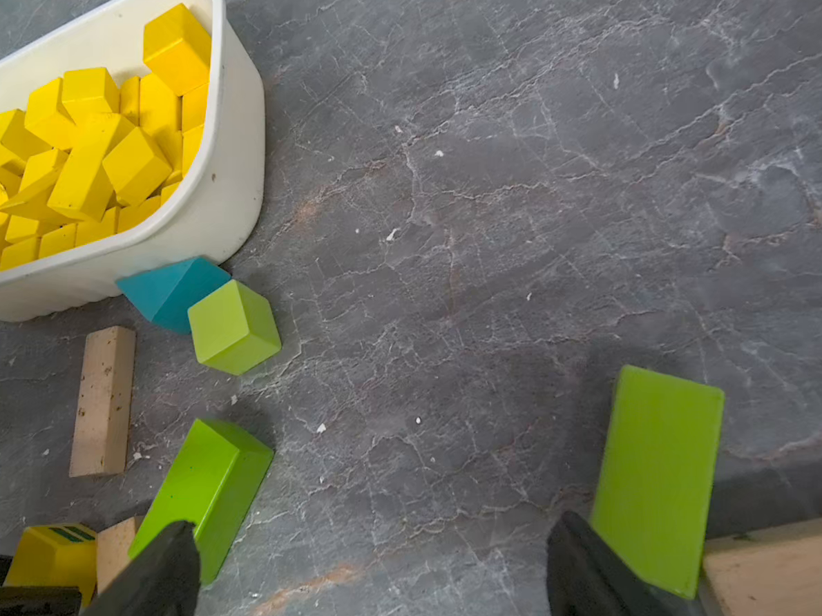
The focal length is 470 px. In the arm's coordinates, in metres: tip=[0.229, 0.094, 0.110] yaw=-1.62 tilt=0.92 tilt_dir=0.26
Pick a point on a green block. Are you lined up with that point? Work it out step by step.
Green block: at (655, 476)
Spot straight below the gripper: (464, 532)
Offset right in the image ≈ 0.066 m
Offset up in the image ≈ 0.017 m
Image right, in the arm's axes = (cos(yaw), sin(yaw)) = (cos(-1.62), sin(-1.62)) = (-0.049, -0.999)
Image up, in the arm's axes = (-sin(yaw), cos(yaw)) = (0.999, -0.049)
Move = offset right × image right + offset up × image up = 0.066 × (-0.049, -0.999) + 0.017 × (0.999, -0.049) = (0.014, -0.067) m
Goal = tip + move = (0.229, 0.094) + (0.014, -0.067) = (0.243, 0.027) m
Distance to move = √(0.014² + (-0.067)²) = 0.068 m
Lined up (within 0.02 m)? 0.068 ≥ 0.02, so no
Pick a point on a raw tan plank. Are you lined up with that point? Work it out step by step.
Raw tan plank: at (108, 355)
Spot straight below the gripper: (464, 532)
Offset right in the image ≈ -0.192 m
Offset up in the image ≈ 0.081 m
Image right, in the arm's axes = (cos(yaw), sin(yaw)) = (cos(-1.62), sin(-1.62)) = (-0.049, -0.999)
Image up, in the arm's axes = (-sin(yaw), cos(yaw)) = (0.999, -0.049)
Move = offset right × image right + offset up × image up = -0.192 × (-0.049, -0.999) + 0.081 × (0.999, -0.049) = (0.090, 0.188) m
Goal = tip + move = (0.229, 0.094) + (0.090, 0.188) = (0.319, 0.282) m
Distance to move = √(0.090² + 0.188²) = 0.208 m
Lined up (within 0.02 m)? 0.208 ≥ 0.02, so no
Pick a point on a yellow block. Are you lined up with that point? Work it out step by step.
Yellow block: at (6, 146)
Spot straight below the gripper: (464, 532)
Offset right in the image ≈ -0.296 m
Offset up in the image ≈ 0.224 m
Image right, in the arm's axes = (cos(yaw), sin(yaw)) = (cos(-1.62), sin(-1.62)) = (-0.049, -0.999)
Image up, in the arm's axes = (-sin(yaw), cos(yaw)) = (0.999, -0.049)
Move = offset right × image right + offset up × image up = -0.296 × (-0.049, -0.999) + 0.224 × (0.999, -0.049) = (0.238, 0.285) m
Goal = tip + move = (0.229, 0.094) + (0.238, 0.285) = (0.467, 0.379) m
Distance to move = √(0.238² + 0.285²) = 0.371 m
Lined up (within 0.02 m)? 0.371 ≥ 0.02, so no
